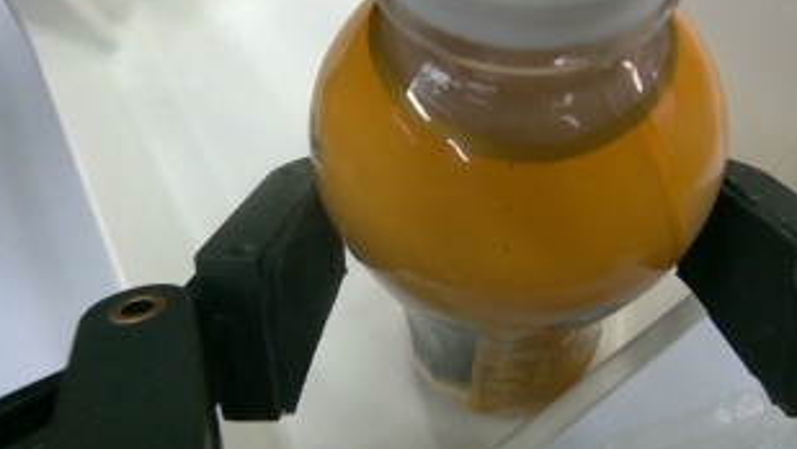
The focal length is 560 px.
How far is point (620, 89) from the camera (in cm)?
6.0
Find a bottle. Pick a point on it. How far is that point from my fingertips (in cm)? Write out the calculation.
Where the fingertips would meet: at (525, 207), depth ≈ 11.2 cm
Bottle: at (517, 112), depth ≈ 5.9 cm
Ahead = object depth − fingertip depth = 5.9 − 11.2 = -5.3 cm
Right of the fingertips ≈ -0.5 cm
Down from the fingertips ≈ -1.3 cm
Straight-line distance = √(ahead² + right² + down²) = √((-5.3)² + (-0.5)² + (-1.3)²) = 5.5 cm
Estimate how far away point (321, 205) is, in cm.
8.7
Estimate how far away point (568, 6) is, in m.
0.051
